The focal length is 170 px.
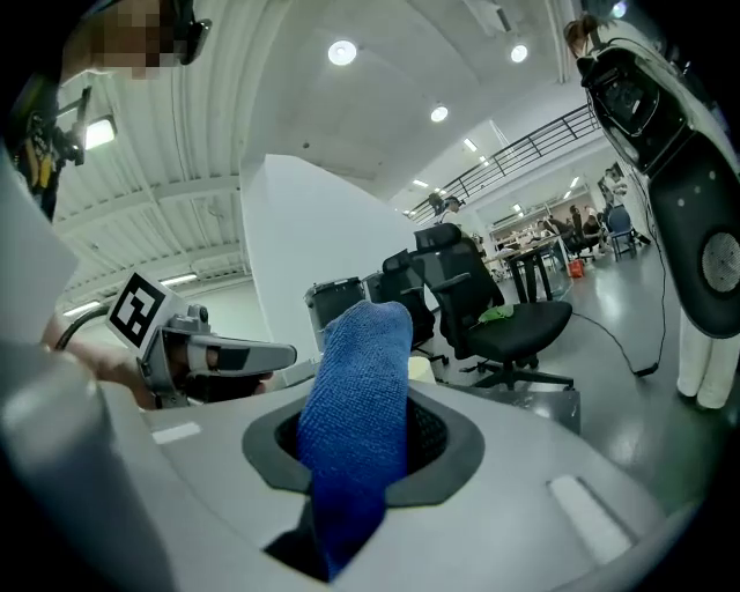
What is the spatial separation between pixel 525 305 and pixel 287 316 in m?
1.533

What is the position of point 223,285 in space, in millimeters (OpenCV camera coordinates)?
(-3498, -218, 3498)

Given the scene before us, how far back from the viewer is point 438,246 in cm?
111.8

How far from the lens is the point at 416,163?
5.090m

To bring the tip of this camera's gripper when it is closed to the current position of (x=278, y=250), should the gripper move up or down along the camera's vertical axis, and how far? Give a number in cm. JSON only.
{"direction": "up", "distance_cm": 40.0}

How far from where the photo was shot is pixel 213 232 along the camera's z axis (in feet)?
7.241

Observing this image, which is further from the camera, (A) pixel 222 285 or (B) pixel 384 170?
(B) pixel 384 170

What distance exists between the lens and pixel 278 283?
4.060ft

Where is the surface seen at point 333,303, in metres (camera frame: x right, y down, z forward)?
(-0.320, 0.085, 1.550)

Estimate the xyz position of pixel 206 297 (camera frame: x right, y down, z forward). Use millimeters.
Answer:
(-3855, 87, 3260)

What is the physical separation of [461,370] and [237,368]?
37.47 inches

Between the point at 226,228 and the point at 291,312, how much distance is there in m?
2.333

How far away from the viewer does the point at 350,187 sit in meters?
2.862

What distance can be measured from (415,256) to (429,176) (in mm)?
6469

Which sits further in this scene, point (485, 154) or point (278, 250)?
point (485, 154)

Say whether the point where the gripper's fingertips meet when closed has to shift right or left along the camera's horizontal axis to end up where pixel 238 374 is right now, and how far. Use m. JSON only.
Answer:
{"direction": "left", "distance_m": 0.113}

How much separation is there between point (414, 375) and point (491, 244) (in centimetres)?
571.7

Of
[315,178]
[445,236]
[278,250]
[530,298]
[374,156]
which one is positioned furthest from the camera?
[374,156]

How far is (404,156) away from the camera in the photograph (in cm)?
505.0

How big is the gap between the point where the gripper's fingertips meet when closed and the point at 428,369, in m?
0.169

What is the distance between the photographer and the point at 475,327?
79.7cm

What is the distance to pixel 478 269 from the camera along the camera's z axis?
3.303 ft

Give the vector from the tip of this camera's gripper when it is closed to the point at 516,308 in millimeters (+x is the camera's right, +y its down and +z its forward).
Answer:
(805, 23, 677)

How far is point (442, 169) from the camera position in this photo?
207.79 inches

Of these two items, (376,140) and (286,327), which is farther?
(376,140)

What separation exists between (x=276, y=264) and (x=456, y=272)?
128.7 cm

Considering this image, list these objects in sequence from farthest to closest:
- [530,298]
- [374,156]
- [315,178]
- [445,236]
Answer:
1. [374,156]
2. [315,178]
3. [445,236]
4. [530,298]
